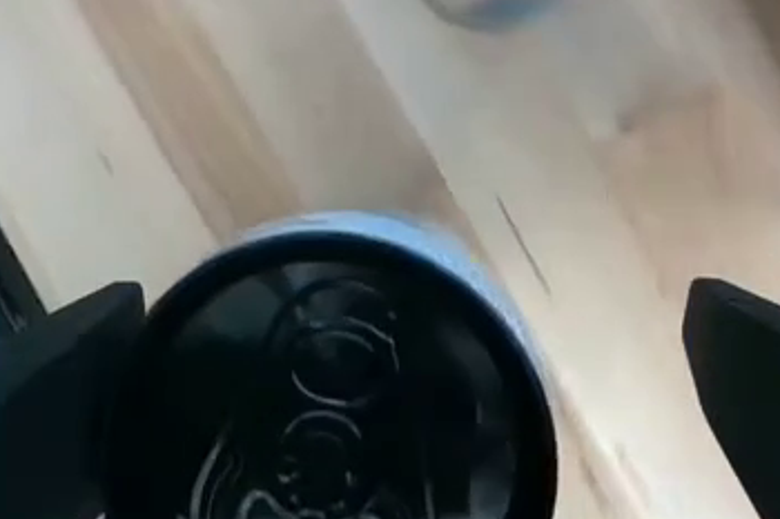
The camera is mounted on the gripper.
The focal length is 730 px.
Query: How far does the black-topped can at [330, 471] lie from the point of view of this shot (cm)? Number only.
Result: 8.9
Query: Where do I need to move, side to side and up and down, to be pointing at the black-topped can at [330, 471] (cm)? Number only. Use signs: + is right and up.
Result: -1.4, -0.7
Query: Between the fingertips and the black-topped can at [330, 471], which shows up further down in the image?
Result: the black-topped can at [330, 471]
